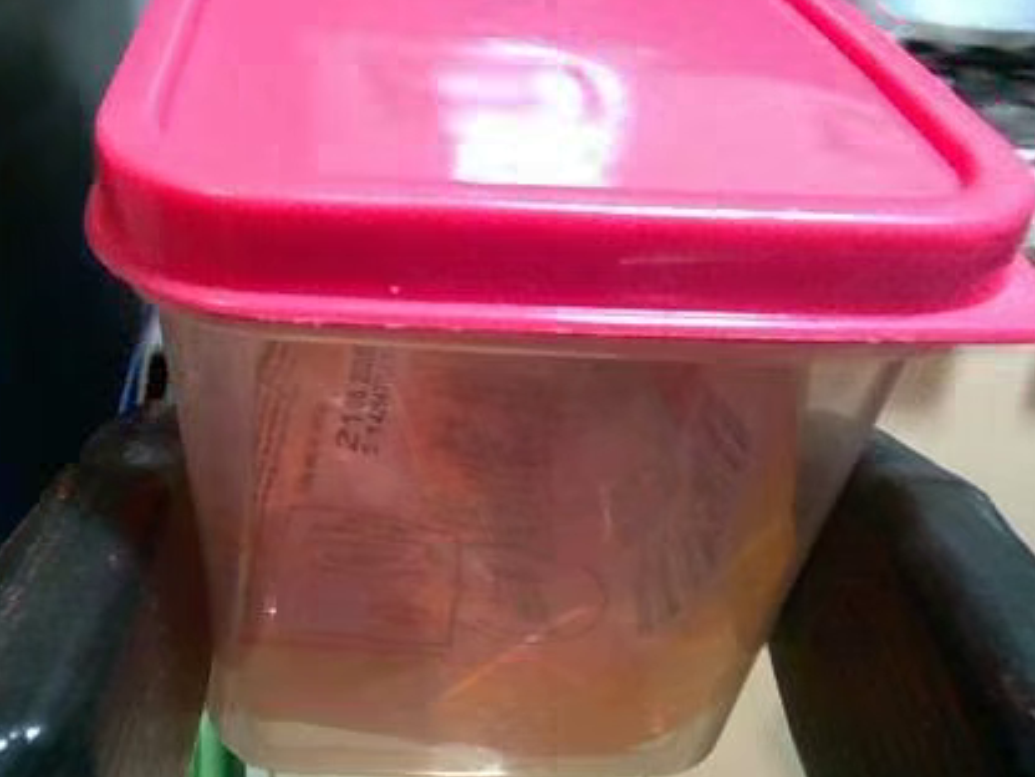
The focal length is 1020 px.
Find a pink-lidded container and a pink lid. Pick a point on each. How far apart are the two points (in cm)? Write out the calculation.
Pink-lidded container: pixel (543, 230), depth ≈ 6.0 cm
Pink lid: pixel (424, 100), depth ≈ 7.3 cm
Offset across the image ≈ 1.3 cm
Depth offset = 7.3 − 6.0 = 1.3 cm
Distance = √(offset across the image² + depth offset²) = √(1.3² + 1.3²) = 1.8 cm
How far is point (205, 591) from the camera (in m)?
0.091
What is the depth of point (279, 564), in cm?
8.8
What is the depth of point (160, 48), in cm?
7.7
